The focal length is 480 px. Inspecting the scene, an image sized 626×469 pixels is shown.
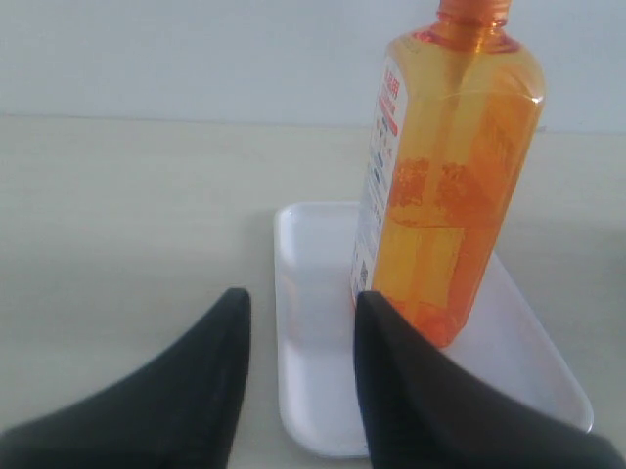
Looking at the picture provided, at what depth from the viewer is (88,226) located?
0.461m

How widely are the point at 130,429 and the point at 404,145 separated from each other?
8.71 inches

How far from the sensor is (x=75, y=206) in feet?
1.605

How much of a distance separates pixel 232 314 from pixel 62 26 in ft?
2.062

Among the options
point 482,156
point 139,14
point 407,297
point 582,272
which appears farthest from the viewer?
point 139,14

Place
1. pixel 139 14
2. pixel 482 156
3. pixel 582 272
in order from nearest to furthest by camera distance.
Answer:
pixel 482 156
pixel 582 272
pixel 139 14

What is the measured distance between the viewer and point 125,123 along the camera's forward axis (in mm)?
670

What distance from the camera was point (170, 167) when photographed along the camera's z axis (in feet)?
1.864

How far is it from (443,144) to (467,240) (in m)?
0.070

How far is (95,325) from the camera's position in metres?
0.356

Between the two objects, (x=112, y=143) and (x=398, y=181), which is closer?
(x=398, y=181)

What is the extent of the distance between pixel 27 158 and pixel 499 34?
1.747 ft

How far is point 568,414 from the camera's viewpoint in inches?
12.24

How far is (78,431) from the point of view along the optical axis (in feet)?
0.207

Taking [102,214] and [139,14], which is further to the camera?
[139,14]

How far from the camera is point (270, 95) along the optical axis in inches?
26.03

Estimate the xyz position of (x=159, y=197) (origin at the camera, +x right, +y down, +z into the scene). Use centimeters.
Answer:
(-15.9, -1.5, 51.1)

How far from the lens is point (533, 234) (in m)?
0.482

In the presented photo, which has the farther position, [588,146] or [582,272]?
[588,146]

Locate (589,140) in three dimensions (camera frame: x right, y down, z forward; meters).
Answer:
(0.394, -0.102, 0.689)

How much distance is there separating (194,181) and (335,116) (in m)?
0.238

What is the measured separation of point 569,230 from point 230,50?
45.1 centimetres

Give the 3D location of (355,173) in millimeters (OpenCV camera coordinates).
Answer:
(54, -47, 576)
